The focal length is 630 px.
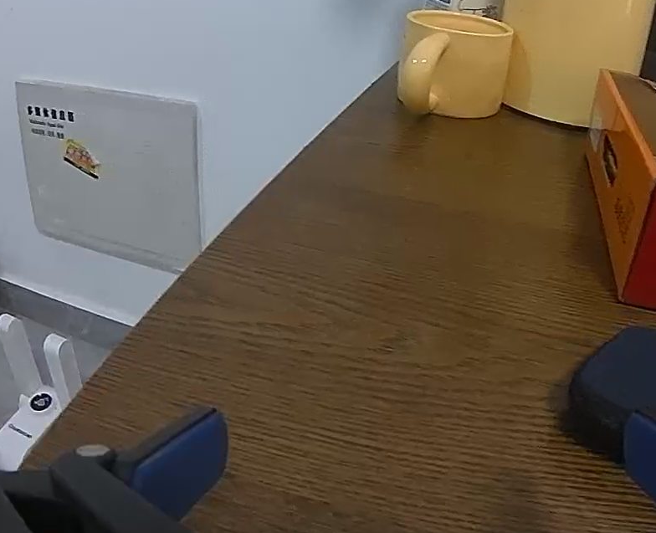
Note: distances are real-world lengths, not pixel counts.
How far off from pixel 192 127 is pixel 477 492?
87.7 centimetres

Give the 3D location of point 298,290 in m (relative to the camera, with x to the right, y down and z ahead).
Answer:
(-0.014, 0.011, 0.299)

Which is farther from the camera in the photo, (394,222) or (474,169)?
(474,169)

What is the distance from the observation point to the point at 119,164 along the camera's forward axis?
3.513 feet

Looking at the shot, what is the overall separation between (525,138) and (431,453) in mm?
341

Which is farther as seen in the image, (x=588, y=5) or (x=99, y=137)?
(x=99, y=137)

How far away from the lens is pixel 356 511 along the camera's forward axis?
0.196 metres

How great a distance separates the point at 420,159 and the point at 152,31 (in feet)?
2.184

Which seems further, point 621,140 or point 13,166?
point 13,166

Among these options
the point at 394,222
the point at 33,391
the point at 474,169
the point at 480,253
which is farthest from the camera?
the point at 33,391

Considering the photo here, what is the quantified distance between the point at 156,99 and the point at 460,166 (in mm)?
694

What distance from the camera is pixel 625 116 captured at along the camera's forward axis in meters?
0.334

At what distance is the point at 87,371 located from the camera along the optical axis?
128.3 cm

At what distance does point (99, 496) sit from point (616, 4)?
20.90 inches

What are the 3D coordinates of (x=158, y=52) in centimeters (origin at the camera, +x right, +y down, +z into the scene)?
(-27.9, -33.6, 93.6)

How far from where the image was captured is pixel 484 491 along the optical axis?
0.203m

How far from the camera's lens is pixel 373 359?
260 millimetres

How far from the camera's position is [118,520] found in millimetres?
78

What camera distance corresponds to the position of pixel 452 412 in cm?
23.6

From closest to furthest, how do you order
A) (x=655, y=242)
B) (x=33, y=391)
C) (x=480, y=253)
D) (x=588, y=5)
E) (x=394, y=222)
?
(x=655, y=242)
(x=480, y=253)
(x=394, y=222)
(x=588, y=5)
(x=33, y=391)

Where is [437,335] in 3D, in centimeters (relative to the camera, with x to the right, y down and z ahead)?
(4.8, 3.1, 27.4)

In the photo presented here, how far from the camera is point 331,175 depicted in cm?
40.6

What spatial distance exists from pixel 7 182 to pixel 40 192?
0.371 feet
